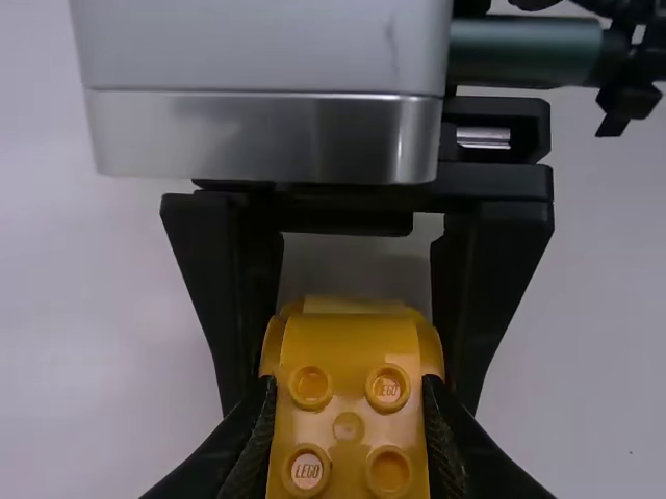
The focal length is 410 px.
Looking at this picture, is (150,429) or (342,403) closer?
(342,403)

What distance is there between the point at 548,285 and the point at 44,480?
0.198 meters

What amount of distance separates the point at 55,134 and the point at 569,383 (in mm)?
267

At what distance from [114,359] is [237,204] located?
9.4 centimetres

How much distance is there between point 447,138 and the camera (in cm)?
9.9

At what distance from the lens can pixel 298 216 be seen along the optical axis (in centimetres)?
11.9

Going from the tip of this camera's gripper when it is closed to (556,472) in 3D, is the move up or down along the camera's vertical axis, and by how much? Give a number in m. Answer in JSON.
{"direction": "down", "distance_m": 0.040}

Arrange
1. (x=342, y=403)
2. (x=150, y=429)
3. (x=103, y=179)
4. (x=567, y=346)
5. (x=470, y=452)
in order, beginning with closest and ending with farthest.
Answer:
(x=470, y=452)
(x=342, y=403)
(x=150, y=429)
(x=567, y=346)
(x=103, y=179)

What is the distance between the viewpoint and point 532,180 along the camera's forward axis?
0.090 meters

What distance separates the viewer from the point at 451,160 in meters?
0.095

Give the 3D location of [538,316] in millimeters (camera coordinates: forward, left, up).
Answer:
(166, -81, -26)

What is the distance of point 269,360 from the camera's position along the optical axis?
9.8 cm

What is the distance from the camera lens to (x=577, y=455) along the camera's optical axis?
0.454 ft

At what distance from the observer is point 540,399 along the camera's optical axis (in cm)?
14.8

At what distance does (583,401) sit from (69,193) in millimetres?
237

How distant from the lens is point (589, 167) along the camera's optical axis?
0.214m

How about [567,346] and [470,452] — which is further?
[567,346]

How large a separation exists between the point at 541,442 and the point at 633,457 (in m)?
0.031

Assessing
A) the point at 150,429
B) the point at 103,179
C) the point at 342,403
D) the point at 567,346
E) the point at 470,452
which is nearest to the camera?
the point at 470,452

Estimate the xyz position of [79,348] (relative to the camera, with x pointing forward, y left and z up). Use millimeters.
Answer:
(151, 99, -36)

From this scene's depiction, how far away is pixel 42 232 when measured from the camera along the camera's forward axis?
178 millimetres

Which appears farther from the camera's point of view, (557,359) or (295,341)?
(557,359)

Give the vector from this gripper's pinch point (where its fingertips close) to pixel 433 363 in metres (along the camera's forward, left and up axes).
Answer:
(0.003, -0.022, 0.008)

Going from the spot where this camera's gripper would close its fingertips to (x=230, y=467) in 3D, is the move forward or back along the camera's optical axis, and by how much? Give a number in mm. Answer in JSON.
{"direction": "back", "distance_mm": 36}

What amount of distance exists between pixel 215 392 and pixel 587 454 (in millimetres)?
132

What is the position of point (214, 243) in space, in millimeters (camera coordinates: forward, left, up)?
(97, 30, 2)

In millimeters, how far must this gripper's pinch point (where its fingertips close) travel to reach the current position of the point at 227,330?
35
